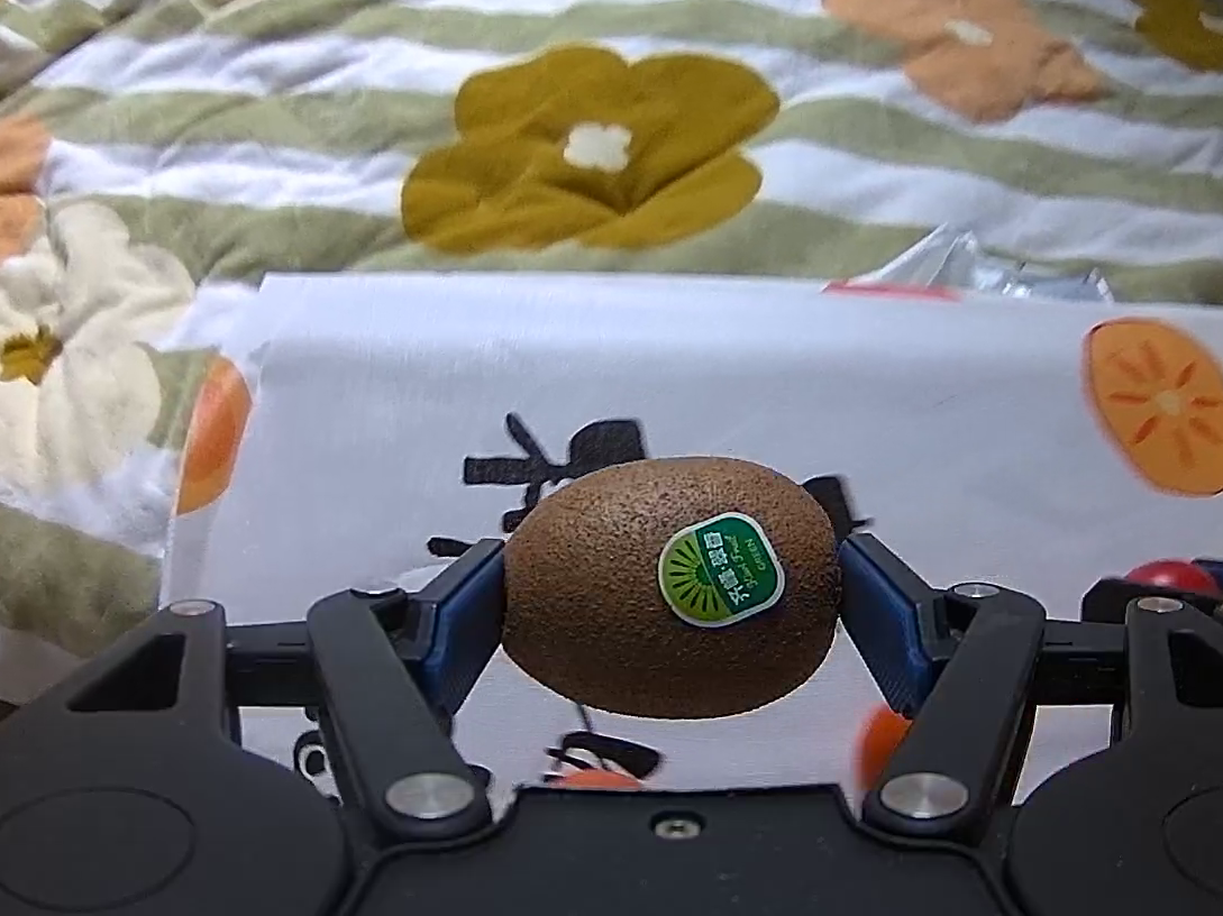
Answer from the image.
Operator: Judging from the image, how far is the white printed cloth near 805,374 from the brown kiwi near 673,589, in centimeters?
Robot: approx 16.9 centimeters
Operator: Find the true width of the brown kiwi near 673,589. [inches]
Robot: The brown kiwi near 673,589: about 2.1 inches.
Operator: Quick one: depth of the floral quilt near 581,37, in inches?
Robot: That's 27.1 inches.
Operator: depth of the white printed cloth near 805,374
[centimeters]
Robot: About 28.6 centimeters.
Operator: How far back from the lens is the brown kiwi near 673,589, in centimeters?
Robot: Approximately 12.6 centimeters.
